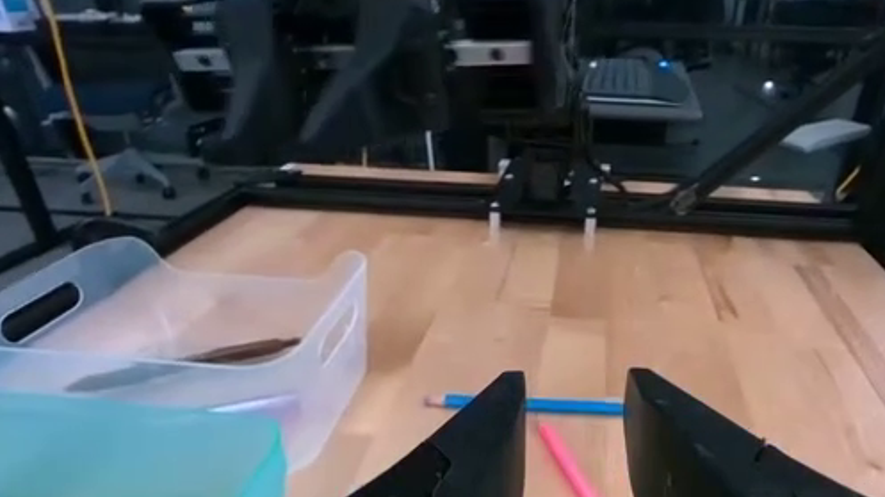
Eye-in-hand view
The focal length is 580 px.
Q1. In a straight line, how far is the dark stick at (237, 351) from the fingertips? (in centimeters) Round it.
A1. roughly 36cm

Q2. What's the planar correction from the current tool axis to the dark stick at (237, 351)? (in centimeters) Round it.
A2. left: 21cm, down: 12cm

